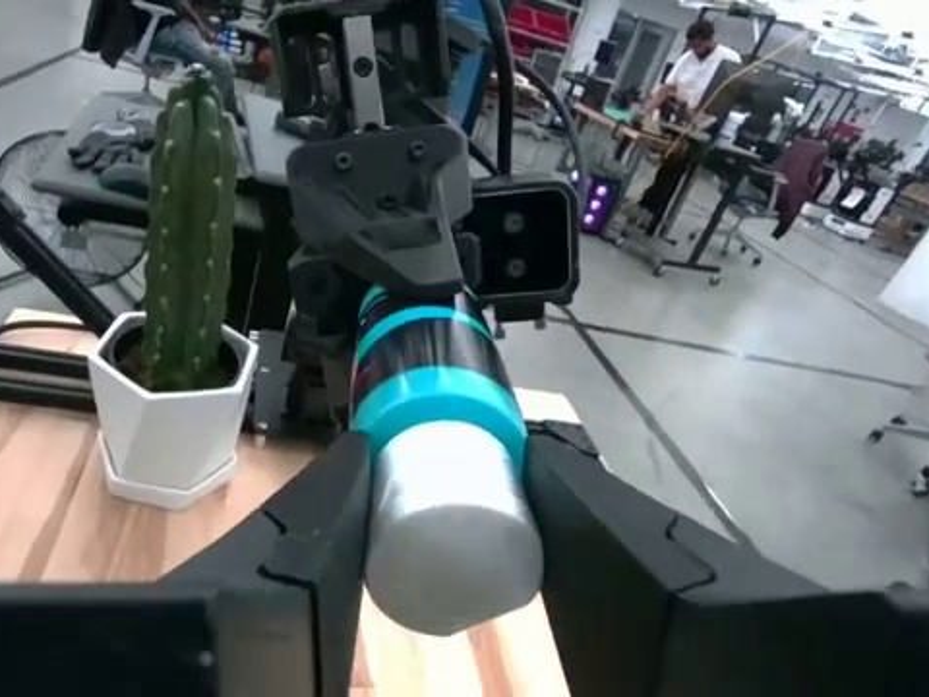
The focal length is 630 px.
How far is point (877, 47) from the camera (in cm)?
512.1
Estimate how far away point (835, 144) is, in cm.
556.8
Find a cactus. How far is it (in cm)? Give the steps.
Location: (192, 163)
Edge pixels: (150, 228), (231, 231)
Apparent size = √((231 - 150)² + (231 - 228)²) = 81 px
Physical size ≈ 6.1 cm
Depth = focal length · physical size / apparent size = 630 · 6.1 / 81 = 47.4 cm
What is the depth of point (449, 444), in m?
0.10
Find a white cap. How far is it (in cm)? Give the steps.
Location: (455, 552)
Edge pixels: (453, 423), (453, 632)
Apparent size = 632 - 423 = 209 px
Physical size ≈ 3.2 cm
Depth = focal length · physical size / apparent size = 630 · 3.2 / 209 = 9.6 cm
